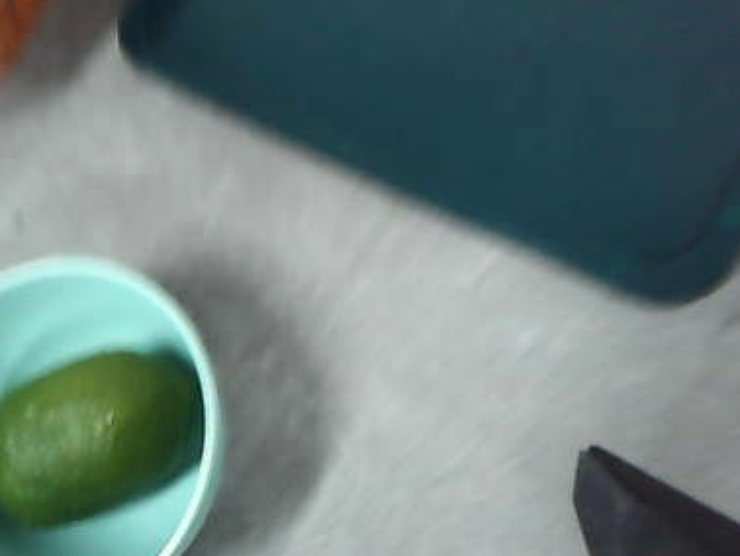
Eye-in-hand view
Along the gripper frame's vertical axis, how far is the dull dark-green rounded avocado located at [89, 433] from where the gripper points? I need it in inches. down by 3.3
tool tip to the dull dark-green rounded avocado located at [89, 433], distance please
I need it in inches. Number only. 6.9
